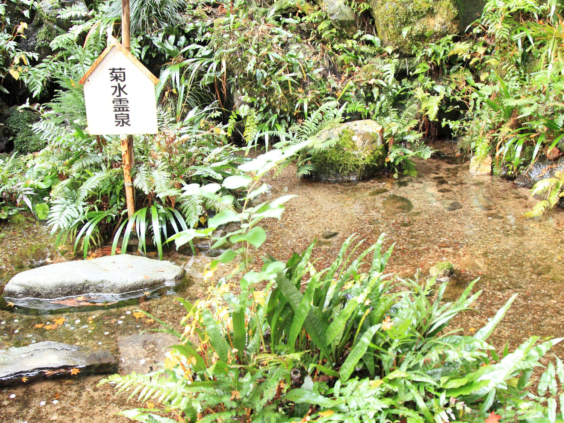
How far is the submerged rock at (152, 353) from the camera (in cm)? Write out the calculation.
Opposite edges: (117, 342), (178, 342)
True size ≈ 35.7 cm
Apparent size = 178 − 117 = 61 px
Focal length ≈ 620 px
Depth = focal length × true size / apparent size = 620 × 35.7 / 61 = 362.9 cm
